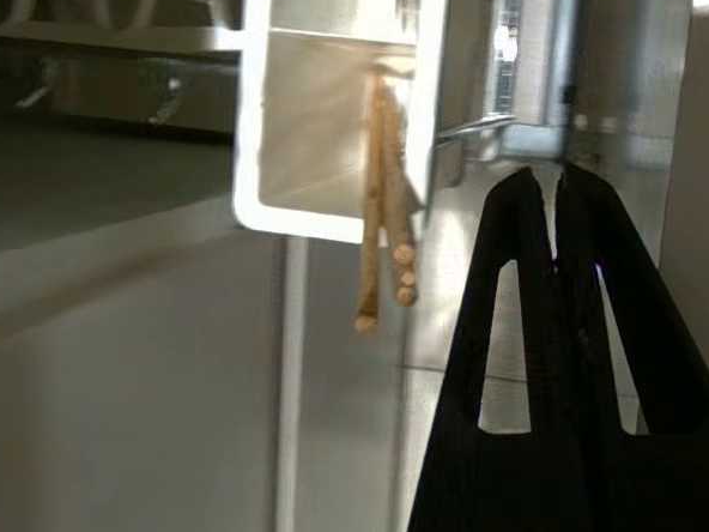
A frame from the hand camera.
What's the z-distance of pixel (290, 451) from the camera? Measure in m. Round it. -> ~0.53 m.
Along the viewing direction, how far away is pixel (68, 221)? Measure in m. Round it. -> ~0.33 m.
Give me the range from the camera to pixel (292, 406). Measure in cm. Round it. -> ~53 cm.
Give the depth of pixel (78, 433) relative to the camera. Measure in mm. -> ~325 mm.
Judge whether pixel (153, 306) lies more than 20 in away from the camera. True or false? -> False.
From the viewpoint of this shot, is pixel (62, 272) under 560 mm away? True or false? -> True.
